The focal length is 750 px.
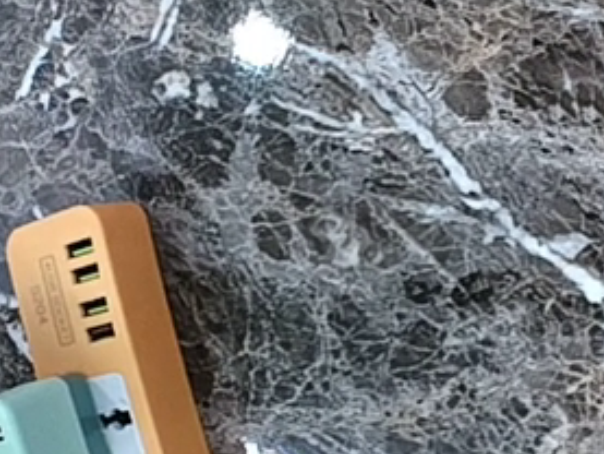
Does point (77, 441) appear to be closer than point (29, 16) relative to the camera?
Yes

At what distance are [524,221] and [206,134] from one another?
12.0 centimetres

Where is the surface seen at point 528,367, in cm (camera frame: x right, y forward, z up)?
(7.6, 24.0, -4.7)

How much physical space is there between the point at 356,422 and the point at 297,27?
5.64 inches

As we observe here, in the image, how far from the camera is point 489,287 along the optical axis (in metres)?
0.244

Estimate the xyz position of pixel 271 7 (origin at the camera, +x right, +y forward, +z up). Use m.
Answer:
(-0.012, 0.267, 0.080)

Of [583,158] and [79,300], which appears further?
[79,300]

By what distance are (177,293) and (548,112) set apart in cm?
15.1

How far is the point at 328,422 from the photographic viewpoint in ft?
0.869

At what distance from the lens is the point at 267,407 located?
0.895 feet

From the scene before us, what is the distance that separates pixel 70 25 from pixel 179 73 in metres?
0.060

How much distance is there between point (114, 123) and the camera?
291 mm

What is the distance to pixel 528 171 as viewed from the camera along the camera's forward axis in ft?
0.781

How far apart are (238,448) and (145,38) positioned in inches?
6.43

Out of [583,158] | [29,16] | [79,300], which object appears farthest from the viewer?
[29,16]

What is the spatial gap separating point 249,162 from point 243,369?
0.251ft

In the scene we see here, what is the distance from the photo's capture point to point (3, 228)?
314 mm

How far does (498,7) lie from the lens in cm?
23.9

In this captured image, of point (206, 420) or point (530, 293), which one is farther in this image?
point (206, 420)

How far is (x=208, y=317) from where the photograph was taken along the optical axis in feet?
0.918

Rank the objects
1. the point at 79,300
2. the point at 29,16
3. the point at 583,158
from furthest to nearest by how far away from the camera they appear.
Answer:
the point at 29,16
the point at 79,300
the point at 583,158

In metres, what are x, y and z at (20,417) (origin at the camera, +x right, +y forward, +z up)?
(-0.091, 0.225, -0.060)

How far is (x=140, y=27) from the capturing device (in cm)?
28.6
